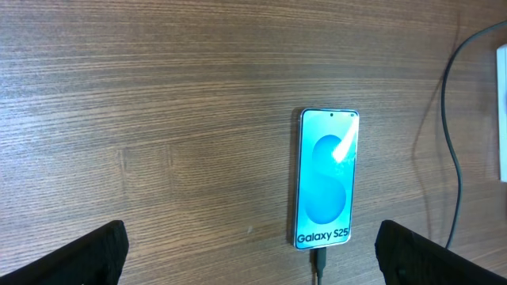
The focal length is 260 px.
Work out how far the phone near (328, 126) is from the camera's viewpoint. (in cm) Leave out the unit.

25.9

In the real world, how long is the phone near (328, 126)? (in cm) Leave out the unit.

14.4

